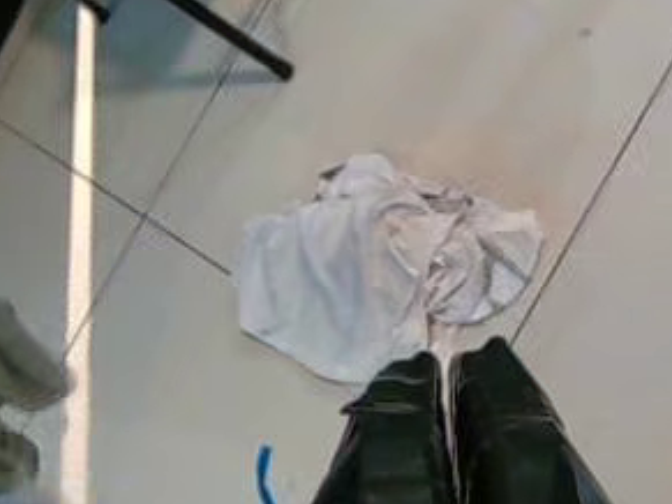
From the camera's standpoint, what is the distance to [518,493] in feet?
0.236

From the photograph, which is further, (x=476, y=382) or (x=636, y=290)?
(x=636, y=290)

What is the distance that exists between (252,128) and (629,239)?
1.678ft

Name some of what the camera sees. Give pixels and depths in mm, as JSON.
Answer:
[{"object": "white cloth", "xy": [393, 262], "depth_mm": 898}]

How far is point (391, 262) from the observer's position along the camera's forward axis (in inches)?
35.40

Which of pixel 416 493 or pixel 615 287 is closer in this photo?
pixel 416 493

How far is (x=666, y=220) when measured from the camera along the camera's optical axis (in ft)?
2.640

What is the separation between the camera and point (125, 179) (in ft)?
4.184

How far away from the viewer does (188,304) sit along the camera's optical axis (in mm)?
1124

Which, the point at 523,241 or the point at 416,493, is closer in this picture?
the point at 416,493

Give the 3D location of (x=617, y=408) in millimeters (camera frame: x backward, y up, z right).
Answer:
(-775, -130, 236)

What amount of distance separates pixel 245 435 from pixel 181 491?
0.345 feet

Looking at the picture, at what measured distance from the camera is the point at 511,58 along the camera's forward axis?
957 mm

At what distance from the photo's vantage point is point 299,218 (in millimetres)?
980

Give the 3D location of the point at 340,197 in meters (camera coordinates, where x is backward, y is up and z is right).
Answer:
(-0.967, 0.055, 0.005)

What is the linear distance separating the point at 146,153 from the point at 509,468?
123.1cm

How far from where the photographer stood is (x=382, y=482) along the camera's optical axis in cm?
7.4

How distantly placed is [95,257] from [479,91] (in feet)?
1.896
